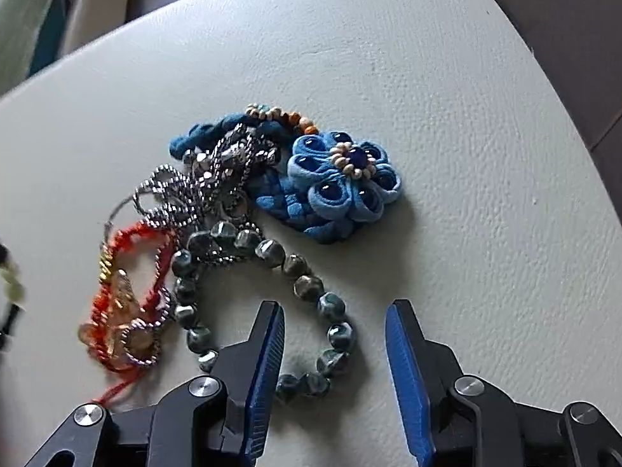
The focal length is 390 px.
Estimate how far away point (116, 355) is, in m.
0.13
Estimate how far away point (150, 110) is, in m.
0.17
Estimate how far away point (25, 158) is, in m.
0.18
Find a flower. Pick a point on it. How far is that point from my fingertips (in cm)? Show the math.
Where the fingertips would meet: pixel (335, 322), depth ≈ 12.9 cm
Flower: pixel (349, 182), depth ≈ 12.6 cm
Forward = object depth - fingertip depth = 12.6 - 12.9 = -0.3 cm
Right of the fingertips ≈ 0.4 cm
Down from the fingertips ≈ -4.7 cm
Straight-line distance = √(forward² + right² + down²) = √((-0.3)² + 0.4² + (-4.7)²) = 4.7 cm
